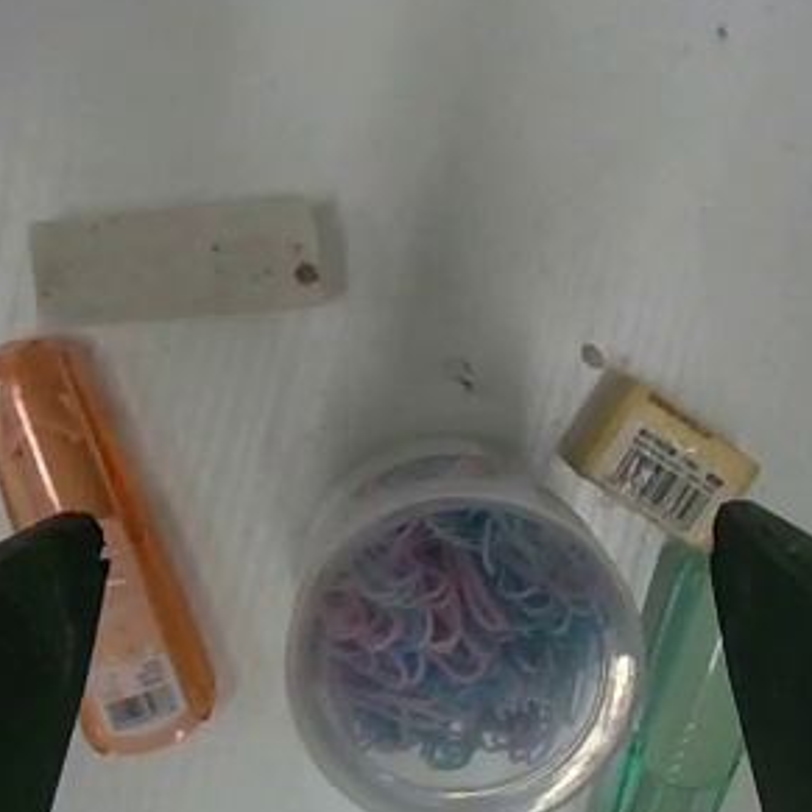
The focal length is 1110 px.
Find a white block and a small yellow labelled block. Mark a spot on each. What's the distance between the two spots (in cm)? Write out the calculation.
White block: pixel (191, 255), depth: about 20.9 cm
Small yellow labelled block: pixel (659, 459), depth: about 22.0 cm
Gap across the image: about 9.9 cm
Depth gap = 22.0 - 20.9 = 1.1 cm
Distance = sqrt(gap across the image^2 + depth gap^2) = sqrt(9.9^2 + 1.1^2) = 10.0 cm
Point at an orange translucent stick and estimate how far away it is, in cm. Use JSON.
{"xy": [65, 431], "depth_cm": 21.4}
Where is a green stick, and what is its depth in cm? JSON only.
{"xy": [654, 763], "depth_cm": 23.1}
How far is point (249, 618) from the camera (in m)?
0.231
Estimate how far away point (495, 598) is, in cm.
18.7
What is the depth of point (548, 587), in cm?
18.7
